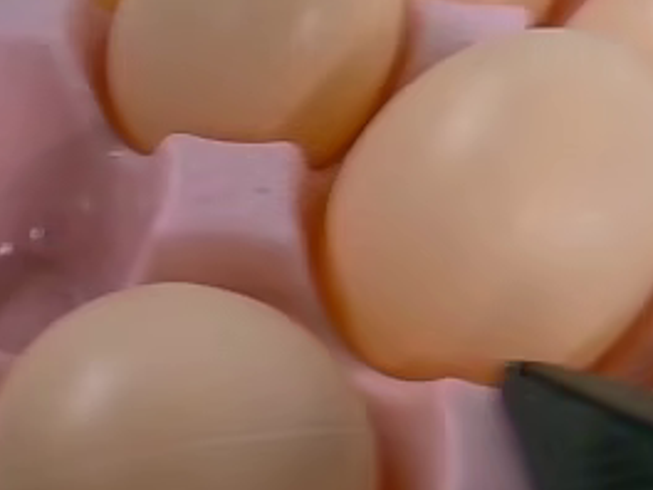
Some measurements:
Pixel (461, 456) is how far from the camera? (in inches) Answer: 3.8 inches
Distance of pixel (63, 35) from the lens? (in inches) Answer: 5.1 inches
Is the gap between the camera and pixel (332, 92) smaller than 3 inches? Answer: No
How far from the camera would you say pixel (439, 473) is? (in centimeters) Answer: 9.6 centimeters
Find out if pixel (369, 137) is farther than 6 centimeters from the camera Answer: Yes
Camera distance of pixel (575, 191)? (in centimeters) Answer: 10.5 centimeters
